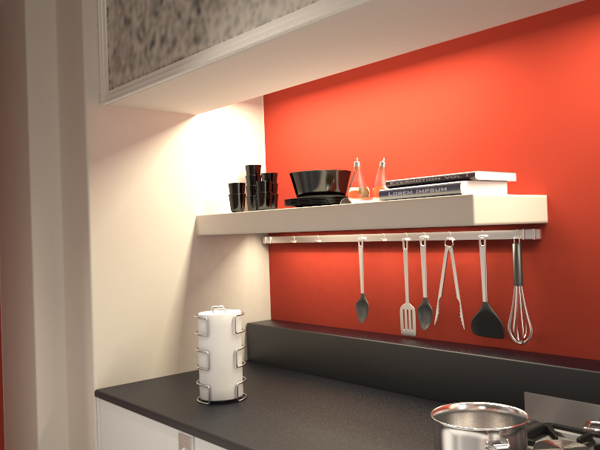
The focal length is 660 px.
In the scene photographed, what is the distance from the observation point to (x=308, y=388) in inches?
91.2

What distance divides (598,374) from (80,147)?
1921mm

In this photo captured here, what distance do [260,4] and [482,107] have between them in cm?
81

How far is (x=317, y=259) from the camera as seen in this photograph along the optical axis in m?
2.73

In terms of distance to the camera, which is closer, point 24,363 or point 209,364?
point 209,364

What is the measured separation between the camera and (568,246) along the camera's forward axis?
1887 mm

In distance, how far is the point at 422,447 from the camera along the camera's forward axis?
1.65 metres

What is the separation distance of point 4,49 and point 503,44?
204 cm

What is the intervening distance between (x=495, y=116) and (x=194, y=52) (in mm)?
960

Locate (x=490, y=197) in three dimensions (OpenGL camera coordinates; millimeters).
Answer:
(512, 72, -1746)

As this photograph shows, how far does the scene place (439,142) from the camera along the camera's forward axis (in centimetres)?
224

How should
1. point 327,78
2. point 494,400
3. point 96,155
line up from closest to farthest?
point 494,400
point 96,155
point 327,78

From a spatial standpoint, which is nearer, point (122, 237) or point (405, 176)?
point (405, 176)

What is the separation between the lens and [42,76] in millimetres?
2621

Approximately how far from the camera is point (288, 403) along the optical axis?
2128 millimetres

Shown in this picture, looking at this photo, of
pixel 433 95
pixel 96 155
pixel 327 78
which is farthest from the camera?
pixel 327 78

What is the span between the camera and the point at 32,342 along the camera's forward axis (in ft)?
8.51

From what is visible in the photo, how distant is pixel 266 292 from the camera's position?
2967mm

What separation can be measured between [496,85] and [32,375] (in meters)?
2.04

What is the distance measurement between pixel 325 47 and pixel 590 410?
1.20 metres

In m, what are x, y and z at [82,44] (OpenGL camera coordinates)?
(-0.81, 0.67, -2.46)

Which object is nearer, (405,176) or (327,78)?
(405,176)

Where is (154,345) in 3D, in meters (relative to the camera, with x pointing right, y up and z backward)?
(-0.57, -0.47, -2.60)
